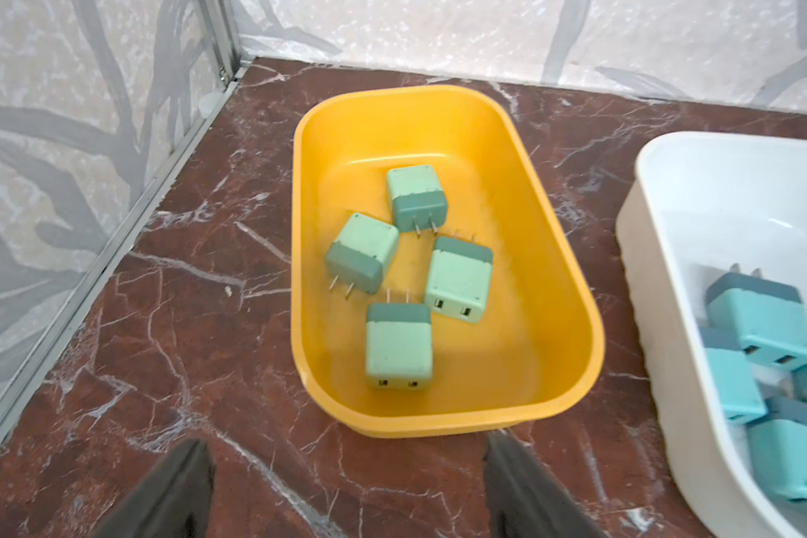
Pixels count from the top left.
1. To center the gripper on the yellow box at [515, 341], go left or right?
right
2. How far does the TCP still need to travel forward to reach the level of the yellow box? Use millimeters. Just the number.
152
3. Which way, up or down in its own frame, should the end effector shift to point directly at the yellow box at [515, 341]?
down
